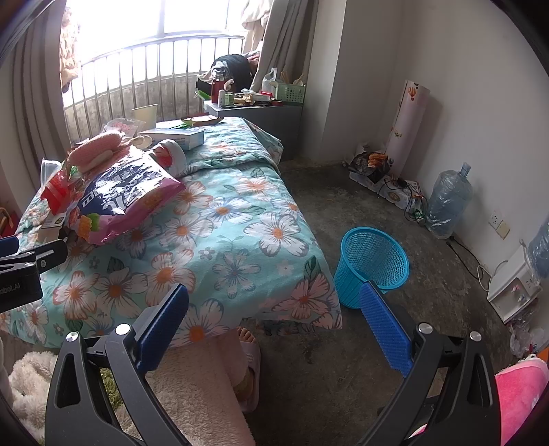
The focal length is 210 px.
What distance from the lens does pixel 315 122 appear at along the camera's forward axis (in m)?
1.315

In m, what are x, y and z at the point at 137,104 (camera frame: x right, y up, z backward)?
(-1.471, 1.343, -1.666)

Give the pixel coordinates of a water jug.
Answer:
[448, 202]

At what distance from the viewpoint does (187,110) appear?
2030mm

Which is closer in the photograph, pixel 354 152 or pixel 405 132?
pixel 405 132

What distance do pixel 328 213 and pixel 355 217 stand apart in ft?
0.503

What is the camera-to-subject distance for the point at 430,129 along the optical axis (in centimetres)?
105.1

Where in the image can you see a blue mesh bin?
(372, 264)

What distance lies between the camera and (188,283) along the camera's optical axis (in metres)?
0.191

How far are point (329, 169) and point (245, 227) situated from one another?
4.368ft

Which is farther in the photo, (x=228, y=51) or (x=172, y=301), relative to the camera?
(x=228, y=51)

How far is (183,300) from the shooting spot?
0.100 m

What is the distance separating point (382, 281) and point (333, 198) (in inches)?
23.97

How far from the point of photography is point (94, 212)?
0.166 m

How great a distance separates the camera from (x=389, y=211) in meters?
1.163

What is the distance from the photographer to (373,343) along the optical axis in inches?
23.51

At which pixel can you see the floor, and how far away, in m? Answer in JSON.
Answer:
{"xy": [343, 360], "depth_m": 0.558}

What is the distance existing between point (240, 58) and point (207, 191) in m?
1.681

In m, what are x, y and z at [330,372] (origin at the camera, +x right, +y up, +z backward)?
(0.182, -0.454, -0.529)

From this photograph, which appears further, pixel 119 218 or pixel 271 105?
pixel 271 105
